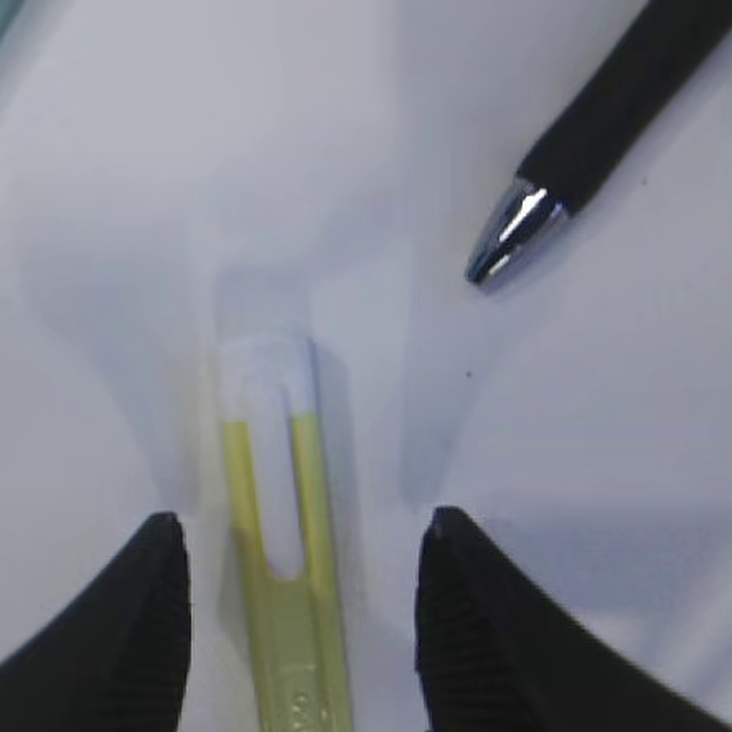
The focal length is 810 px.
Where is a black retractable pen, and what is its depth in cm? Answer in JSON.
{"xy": [675, 33], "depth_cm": 11.3}
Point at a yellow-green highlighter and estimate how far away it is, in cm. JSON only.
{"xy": [272, 436], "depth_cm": 12.0}
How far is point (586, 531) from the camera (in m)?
0.137
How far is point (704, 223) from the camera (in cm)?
12.7
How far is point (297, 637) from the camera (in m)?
0.129
